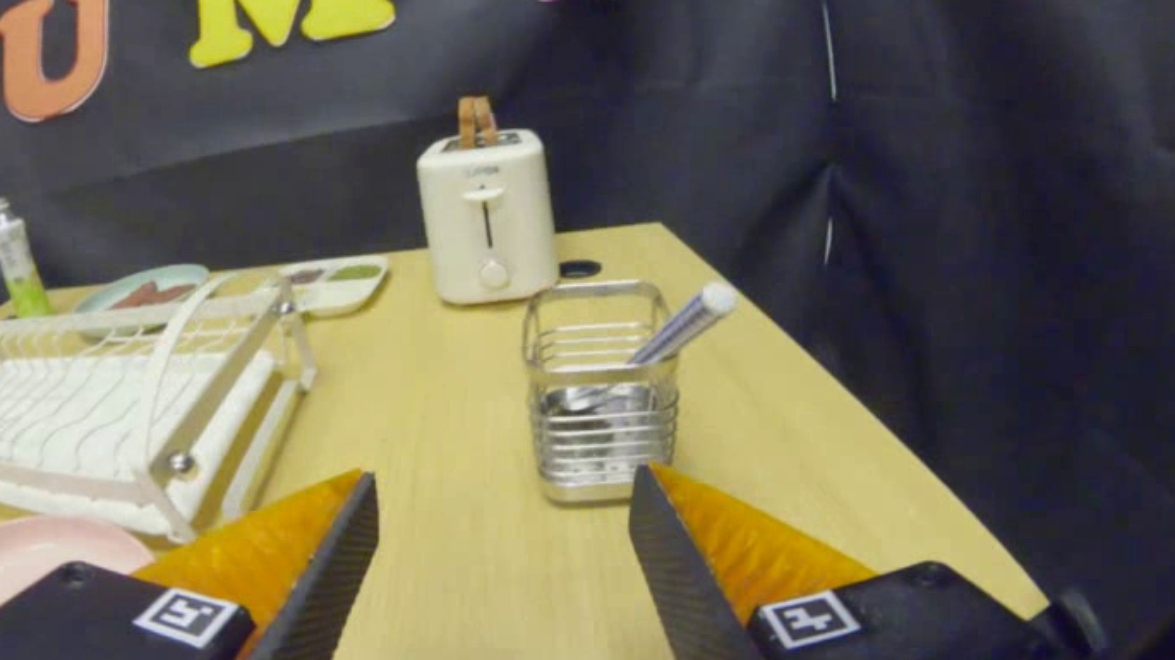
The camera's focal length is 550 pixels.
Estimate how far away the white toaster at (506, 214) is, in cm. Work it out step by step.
Real size ≈ 11.8 cm
Opposite edges: (426, 225), (551, 209)
Size in the image = √((551 − 426)² + (225 − 209)²) = 126 px
Depth = focal length × real size ÷ size in the image = 550 × 11.8 ÷ 126 = 51.5 cm
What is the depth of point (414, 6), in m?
0.747
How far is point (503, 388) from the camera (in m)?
0.384
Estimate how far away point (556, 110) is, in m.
0.809
